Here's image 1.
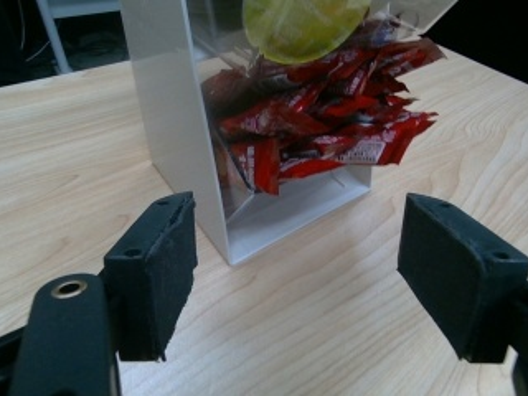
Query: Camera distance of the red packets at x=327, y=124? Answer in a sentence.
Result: The scene depth at the red packets at x=327, y=124 is 7.4 inches.
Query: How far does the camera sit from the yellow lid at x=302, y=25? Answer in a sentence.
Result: The camera sees the yellow lid at x=302, y=25 at a depth of 5.5 inches.
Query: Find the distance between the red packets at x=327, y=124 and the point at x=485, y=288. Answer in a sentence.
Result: The actual distance between the red packets at x=327, y=124 and the point at x=485, y=288 is close to 5.2 inches.
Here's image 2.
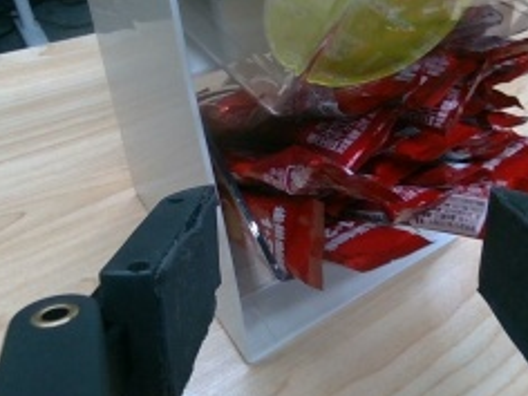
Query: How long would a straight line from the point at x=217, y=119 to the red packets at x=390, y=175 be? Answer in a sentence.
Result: The real-world distance between the point at x=217, y=119 and the red packets at x=390, y=175 is approximately 2.3 inches.
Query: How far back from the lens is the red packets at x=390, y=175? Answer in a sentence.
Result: The camera's distance to the red packets at x=390, y=175 comes out to 6.3 inches.
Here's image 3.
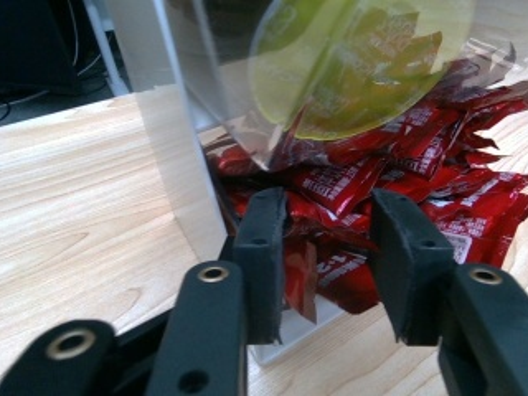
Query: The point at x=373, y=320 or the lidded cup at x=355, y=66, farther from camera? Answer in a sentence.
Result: Comparing the point at x=373, y=320 with the lidded cup at x=355, y=66, the object at greater depth is the point at x=373, y=320.
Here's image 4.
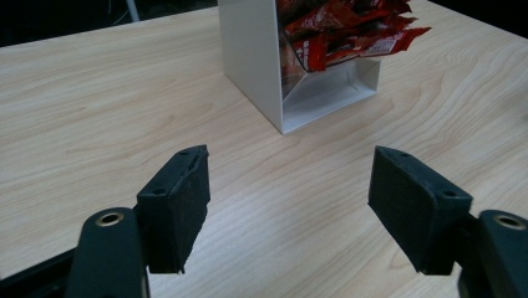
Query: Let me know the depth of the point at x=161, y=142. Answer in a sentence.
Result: The point at x=161, y=142 appears at a camera distance of 10.0 inches.
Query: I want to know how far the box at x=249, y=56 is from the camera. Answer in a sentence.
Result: From the lens, the box at x=249, y=56 is about 10.3 inches away.
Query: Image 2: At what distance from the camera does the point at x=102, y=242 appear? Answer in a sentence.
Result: The distance from the camera to the point at x=102, y=242 is 10.2 inches.
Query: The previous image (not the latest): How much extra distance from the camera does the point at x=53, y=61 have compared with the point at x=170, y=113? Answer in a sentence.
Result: Relative to the camera, the point at x=53, y=61 is deeper than the point at x=170, y=113 by 48.8 inches.
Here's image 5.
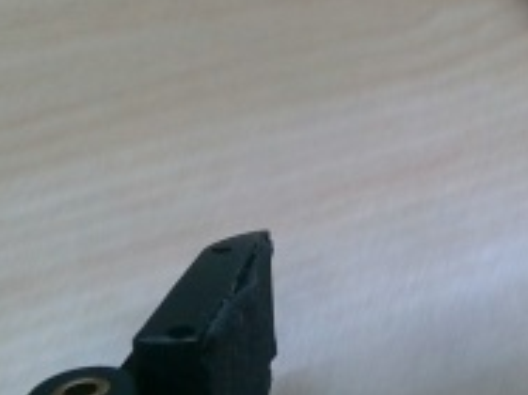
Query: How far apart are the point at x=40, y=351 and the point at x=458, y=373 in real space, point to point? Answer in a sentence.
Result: The vector from the point at x=40, y=351 to the point at x=458, y=373 has a length of 3.2 inches.
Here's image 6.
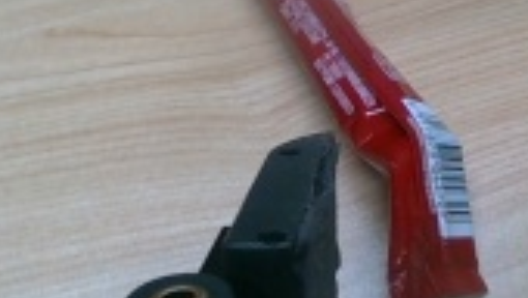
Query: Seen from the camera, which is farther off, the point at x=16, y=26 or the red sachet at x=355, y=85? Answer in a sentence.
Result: Of the point at x=16, y=26 and the red sachet at x=355, y=85, the one sitting further away is the point at x=16, y=26.
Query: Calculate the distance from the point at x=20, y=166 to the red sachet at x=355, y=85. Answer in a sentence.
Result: The actual distance between the point at x=20, y=166 and the red sachet at x=355, y=85 is close to 3.3 inches.
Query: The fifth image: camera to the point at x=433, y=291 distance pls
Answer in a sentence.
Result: The scene depth at the point at x=433, y=291 is 4.9 inches.
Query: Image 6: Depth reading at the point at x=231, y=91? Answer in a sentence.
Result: Relative to the camera, the point at x=231, y=91 sits at a depth of 7.1 inches.
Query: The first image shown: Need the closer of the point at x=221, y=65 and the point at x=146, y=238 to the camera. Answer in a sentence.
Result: Between the point at x=221, y=65 and the point at x=146, y=238, the one closer to the camera is the point at x=146, y=238.
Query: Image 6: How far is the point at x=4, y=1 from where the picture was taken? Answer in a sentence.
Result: The point at x=4, y=1 has a depth from the camera of 8.3 inches.
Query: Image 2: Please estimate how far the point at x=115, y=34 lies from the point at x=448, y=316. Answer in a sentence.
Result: The Euclidean distance from the point at x=115, y=34 to the point at x=448, y=316 measures 7.7 inches.
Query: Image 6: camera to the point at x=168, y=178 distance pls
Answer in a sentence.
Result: The depth of the point at x=168, y=178 is 6.6 inches.
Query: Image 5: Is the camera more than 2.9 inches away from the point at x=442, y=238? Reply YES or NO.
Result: YES.
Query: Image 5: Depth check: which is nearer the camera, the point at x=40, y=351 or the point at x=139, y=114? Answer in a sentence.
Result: The nearer to the camera, of the point at x=40, y=351 and the point at x=139, y=114, is the point at x=40, y=351.
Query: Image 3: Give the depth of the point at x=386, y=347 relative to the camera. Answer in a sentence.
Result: In camera coordinates, the point at x=386, y=347 has a depth of 7.5 inches.
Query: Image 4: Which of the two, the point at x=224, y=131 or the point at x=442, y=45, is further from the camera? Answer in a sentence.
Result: In terms of distance to the camera, between the point at x=224, y=131 and the point at x=442, y=45 the larger belongs to the point at x=442, y=45.
